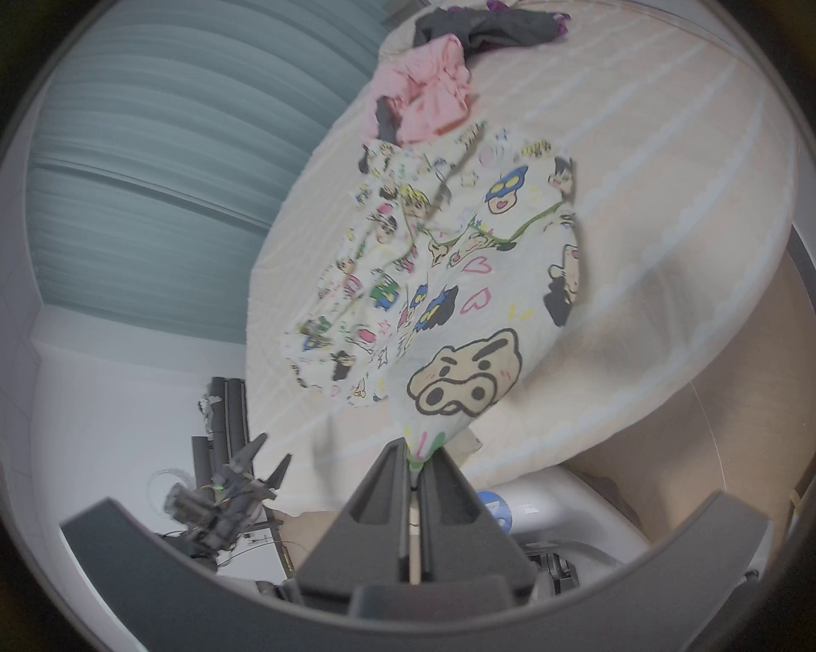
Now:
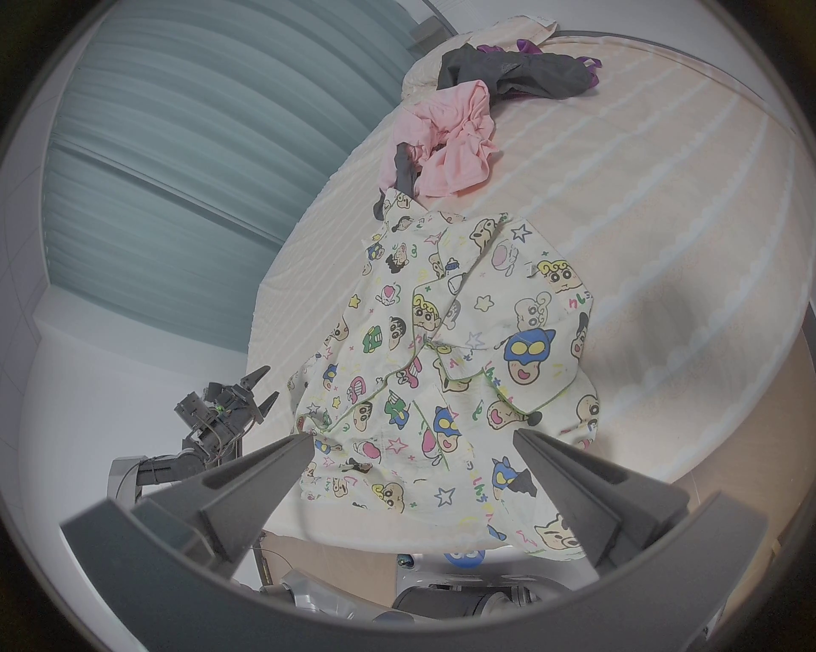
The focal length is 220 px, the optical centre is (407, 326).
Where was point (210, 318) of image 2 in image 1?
[206, 313]
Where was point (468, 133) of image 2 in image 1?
[444, 81]
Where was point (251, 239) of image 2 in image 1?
[239, 226]
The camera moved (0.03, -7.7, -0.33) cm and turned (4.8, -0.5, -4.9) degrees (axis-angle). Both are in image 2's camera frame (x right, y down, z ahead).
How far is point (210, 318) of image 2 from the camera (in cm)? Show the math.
Same point in image 1: (206, 313)
Lens distortion: too large to triangulate
Depth ≈ 173.9 cm
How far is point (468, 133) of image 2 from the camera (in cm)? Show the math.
Same point in image 1: (444, 81)
Lens distortion: too large to triangulate
Depth ≈ 31.9 cm
